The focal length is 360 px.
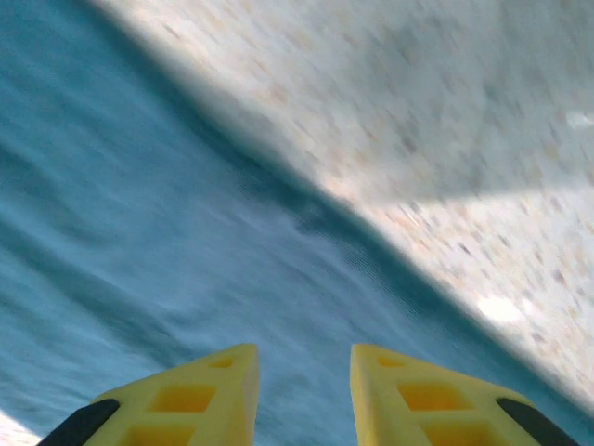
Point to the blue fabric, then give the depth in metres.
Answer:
[186,232], 0.143 metres

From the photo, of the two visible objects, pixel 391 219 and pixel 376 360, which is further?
pixel 391 219

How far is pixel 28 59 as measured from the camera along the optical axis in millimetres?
129

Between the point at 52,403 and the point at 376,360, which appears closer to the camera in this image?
the point at 376,360

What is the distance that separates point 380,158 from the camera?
115mm

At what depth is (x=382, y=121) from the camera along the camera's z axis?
11.0 centimetres

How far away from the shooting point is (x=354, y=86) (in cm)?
10.8

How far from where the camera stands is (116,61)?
0.122m

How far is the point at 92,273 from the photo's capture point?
0.163 metres

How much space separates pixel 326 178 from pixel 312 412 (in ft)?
0.358

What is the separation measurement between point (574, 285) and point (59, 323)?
0.730 ft

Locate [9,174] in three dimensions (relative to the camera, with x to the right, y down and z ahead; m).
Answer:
(-0.122, -0.022, 0.152)

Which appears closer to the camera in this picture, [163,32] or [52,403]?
[163,32]

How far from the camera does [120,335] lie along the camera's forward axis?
0.574ft

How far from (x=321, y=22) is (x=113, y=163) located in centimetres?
9.1

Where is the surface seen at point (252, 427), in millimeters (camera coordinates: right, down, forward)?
(-11, 48, 86)

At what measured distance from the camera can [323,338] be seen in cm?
14.7

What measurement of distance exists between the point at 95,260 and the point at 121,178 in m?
0.044
